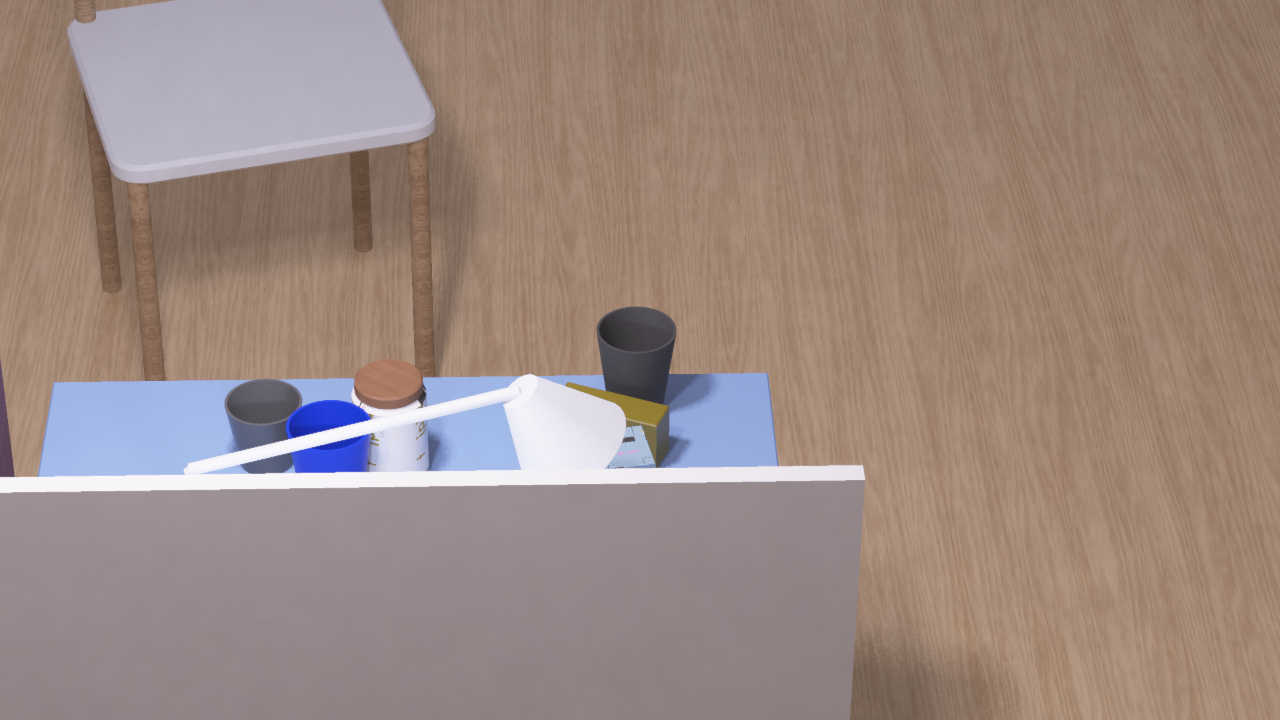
Relative to the camera, the cup located at (x=262, y=420) sits at a depth of 3.7 m.
Of the two, the jar located at (x=391, y=397) and the spot at pixel (x=926, y=159), the one nearest the camera is the jar located at (x=391, y=397).
In camera coordinates, the spot at pixel (x=556, y=425) has a depth of 3.2 m.
From the viewpoint of this photo, the spot at pixel (x=535, y=401) is 3.2 m away.
The actual distance between the cup located at (x=262, y=420) and the jar located at (x=391, y=397) is close to 0.2 m.
